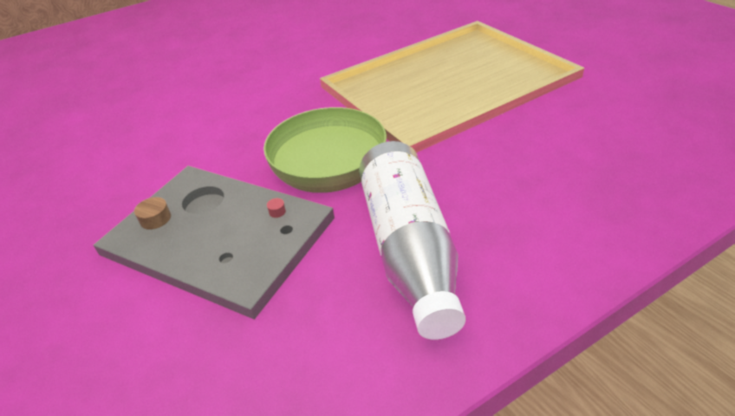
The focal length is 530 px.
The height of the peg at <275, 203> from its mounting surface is 9 millimeters.
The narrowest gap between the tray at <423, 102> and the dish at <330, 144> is 9 millimeters.
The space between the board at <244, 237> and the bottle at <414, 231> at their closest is 29 millimeters.
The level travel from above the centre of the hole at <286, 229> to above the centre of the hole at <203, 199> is 89 millimeters.
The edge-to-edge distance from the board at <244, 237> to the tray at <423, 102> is 104 millimeters.
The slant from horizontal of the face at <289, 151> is 0 degrees.
